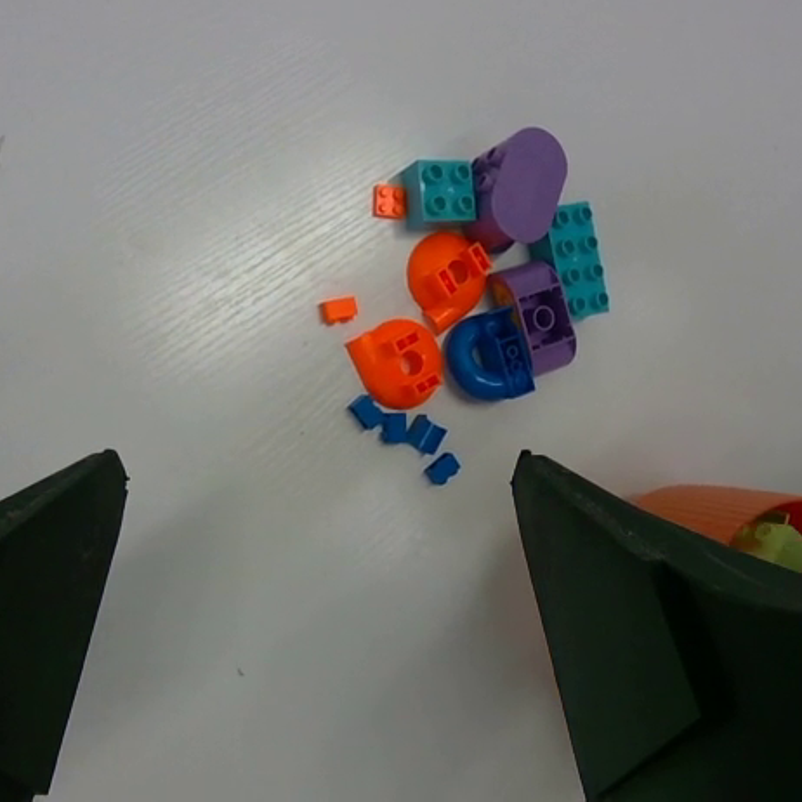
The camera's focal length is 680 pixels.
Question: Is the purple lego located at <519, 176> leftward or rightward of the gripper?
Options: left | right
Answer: right

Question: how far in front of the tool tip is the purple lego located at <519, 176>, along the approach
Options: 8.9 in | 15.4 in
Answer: 8.9 in

